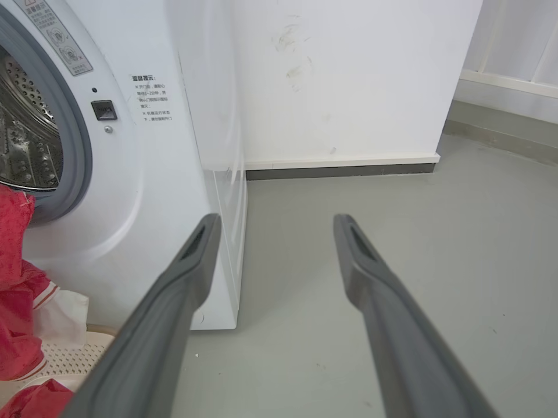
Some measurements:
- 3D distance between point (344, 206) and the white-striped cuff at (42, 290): 77 centimeters.
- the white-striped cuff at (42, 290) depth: 39 centimeters.
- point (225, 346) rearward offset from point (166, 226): 19 centimeters.
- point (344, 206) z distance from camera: 92 centimeters.
